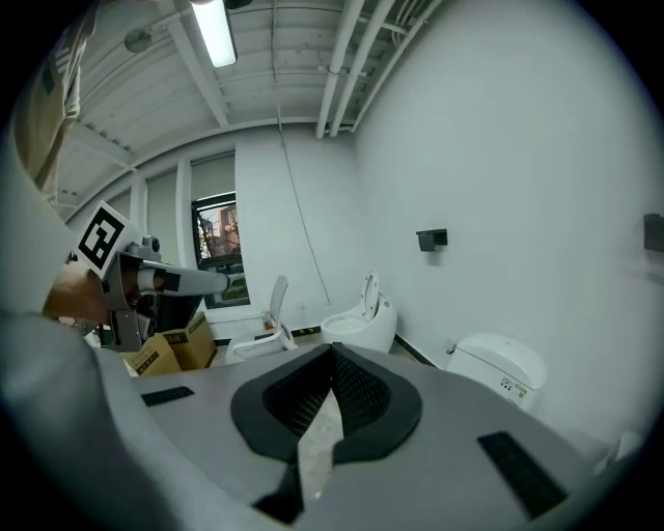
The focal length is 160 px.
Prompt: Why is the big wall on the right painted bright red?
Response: The wall on the right isn't red; it's white or pale grey.

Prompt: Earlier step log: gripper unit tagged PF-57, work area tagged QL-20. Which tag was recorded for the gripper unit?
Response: PF-57

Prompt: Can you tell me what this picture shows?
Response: A wide fisheye view of a white-walled room with toilets along the wall, cardboard boxes near a window, and a dark gripper in front of the camera.

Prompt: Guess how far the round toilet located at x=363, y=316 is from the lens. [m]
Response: 1.37 meters

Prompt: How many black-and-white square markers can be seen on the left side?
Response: There is one black-and-white square marker.

